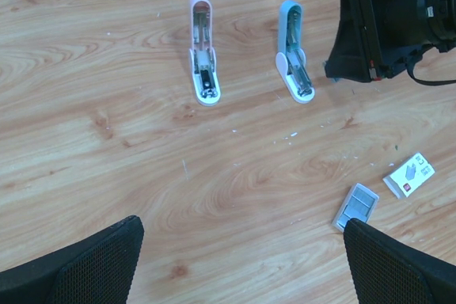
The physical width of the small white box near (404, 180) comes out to 0.03 m.
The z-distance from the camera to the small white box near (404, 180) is 0.39 m.
